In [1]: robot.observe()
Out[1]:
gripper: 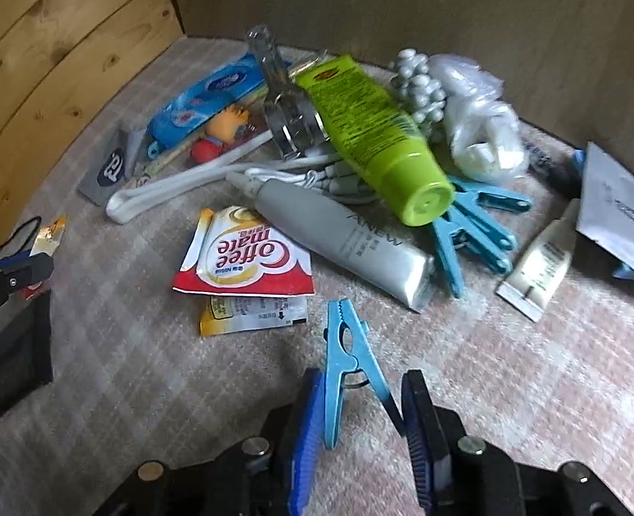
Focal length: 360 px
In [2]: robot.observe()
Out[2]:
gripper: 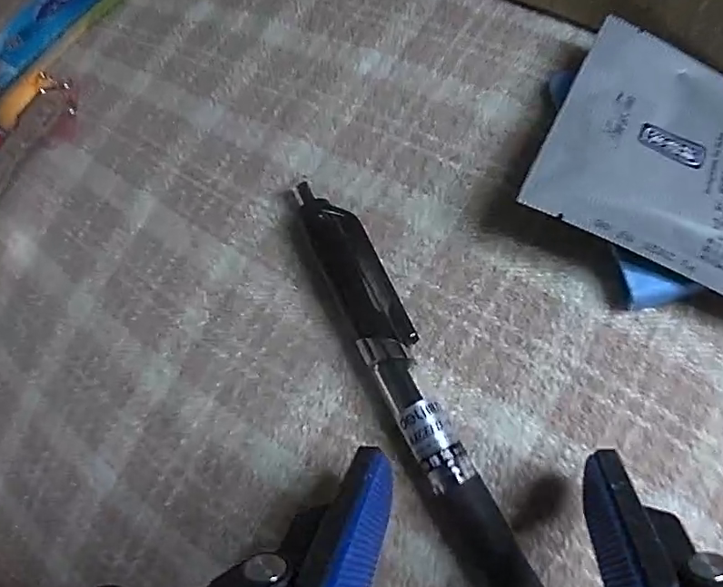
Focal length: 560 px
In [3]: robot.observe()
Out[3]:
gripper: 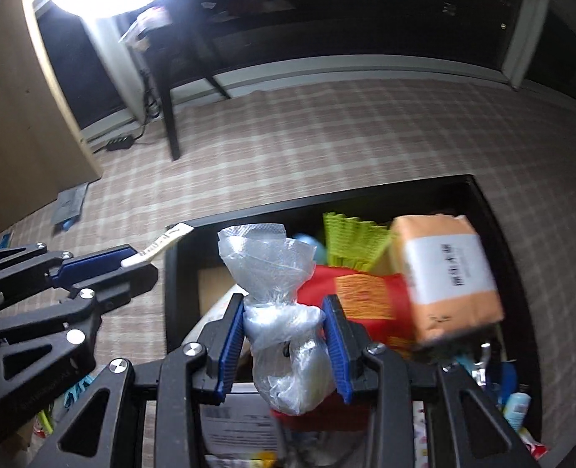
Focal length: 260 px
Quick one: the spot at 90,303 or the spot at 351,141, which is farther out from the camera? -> spot at 351,141
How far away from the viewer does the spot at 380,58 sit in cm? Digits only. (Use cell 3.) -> 38.7
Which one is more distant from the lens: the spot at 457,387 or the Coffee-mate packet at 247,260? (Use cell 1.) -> Coffee-mate packet at 247,260
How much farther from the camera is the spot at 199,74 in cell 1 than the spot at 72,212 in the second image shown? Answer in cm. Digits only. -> 10.7
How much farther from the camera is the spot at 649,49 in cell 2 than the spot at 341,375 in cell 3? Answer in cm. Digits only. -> 6.2
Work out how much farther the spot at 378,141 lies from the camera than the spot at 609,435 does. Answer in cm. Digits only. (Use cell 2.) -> 4.1
